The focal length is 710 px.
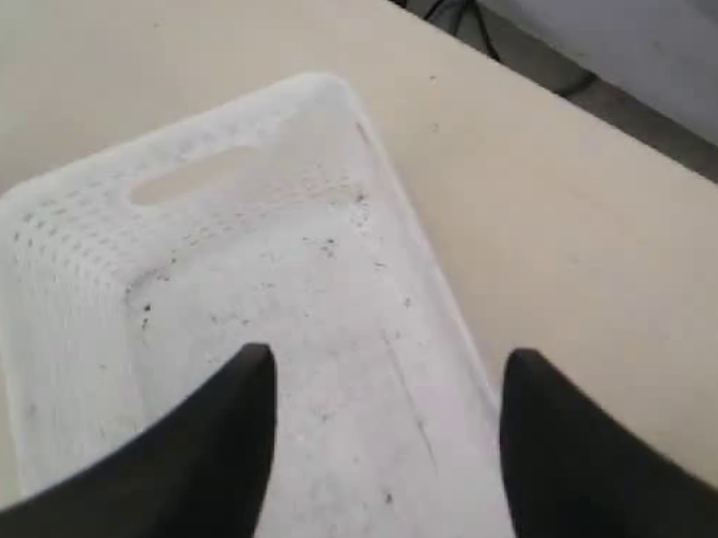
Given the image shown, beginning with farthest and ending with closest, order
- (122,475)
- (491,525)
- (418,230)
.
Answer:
1. (418,230)
2. (491,525)
3. (122,475)

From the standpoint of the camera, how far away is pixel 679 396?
287mm

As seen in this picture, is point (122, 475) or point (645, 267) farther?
point (645, 267)

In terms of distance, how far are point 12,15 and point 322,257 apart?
0.24 m

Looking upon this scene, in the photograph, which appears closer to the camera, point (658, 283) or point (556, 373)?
point (556, 373)

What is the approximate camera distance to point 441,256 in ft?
1.05

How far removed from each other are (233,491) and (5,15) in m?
0.41

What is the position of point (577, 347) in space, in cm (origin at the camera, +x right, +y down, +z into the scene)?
(9.2, 3.3, 29.9)

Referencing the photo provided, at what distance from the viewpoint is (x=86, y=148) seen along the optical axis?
36.8 centimetres

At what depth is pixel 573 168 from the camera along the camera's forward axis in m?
0.32

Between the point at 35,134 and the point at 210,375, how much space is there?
0.549 feet

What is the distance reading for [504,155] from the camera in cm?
33.0

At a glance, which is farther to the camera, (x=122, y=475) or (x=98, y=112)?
(x=98, y=112)

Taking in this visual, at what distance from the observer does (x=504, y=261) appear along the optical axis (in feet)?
1.03

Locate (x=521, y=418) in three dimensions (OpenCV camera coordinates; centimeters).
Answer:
(2.3, 2.1, 10.0)

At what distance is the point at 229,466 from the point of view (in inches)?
3.31

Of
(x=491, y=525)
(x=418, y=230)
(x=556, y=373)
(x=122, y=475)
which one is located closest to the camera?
(x=122, y=475)

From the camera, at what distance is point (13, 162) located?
0.37 metres

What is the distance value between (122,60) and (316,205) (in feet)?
0.47

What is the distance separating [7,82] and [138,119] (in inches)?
3.32

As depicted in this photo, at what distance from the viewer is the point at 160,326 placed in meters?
0.33

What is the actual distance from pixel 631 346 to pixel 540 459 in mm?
223

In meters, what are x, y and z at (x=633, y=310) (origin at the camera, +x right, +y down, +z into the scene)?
(0.116, 0.017, 0.301)
